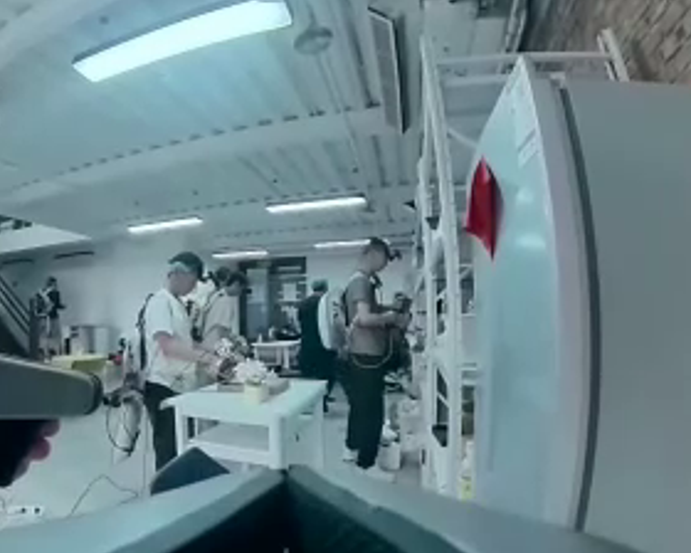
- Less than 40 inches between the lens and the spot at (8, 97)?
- No.
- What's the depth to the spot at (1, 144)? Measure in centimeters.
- 253.7 centimeters.
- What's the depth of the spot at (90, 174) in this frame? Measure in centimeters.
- 342.1 centimeters.
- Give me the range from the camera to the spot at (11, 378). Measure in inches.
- 5.6 inches.
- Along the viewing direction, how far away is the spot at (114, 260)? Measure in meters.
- 4.041 meters.
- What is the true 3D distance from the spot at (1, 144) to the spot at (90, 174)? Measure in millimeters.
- 1001 millimeters.
